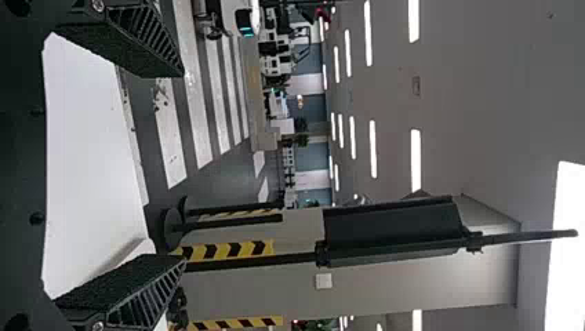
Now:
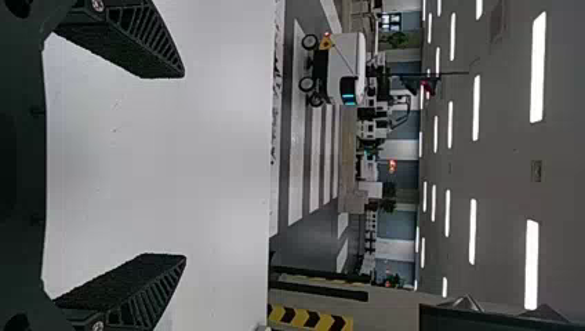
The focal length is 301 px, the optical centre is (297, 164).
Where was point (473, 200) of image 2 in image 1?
[372, 121]
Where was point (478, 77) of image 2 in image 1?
[367, 3]
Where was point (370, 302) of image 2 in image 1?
[285, 221]
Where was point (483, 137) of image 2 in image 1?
[376, 61]
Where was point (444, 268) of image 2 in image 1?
[355, 187]
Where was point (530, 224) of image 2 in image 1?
[413, 132]
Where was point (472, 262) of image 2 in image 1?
[375, 176]
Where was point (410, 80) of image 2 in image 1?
[307, 8]
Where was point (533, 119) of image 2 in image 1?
[412, 38]
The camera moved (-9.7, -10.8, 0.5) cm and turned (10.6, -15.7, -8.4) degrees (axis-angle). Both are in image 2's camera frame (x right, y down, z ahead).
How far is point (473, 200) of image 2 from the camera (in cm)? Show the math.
Match in image 1: (372, 121)
Lens distortion: small
Corrected for the turn = (372, 121) rotated by (-10.6, 15.7, 8.4) degrees = (470, 195)
Shift in y = 195 - 200 = -5 px, too small to triangulate
Depth ~ 582.3 cm
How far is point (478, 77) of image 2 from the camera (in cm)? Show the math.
Match in image 1: (367, 3)
Lens distortion: small
Corrected for the turn = (367, 3) rotated by (-10.6, 15.7, 8.4) degrees = (473, 73)
Shift in x = 473 - 478 = -5 px, too small to triangulate
Depth ~ 571.0 cm
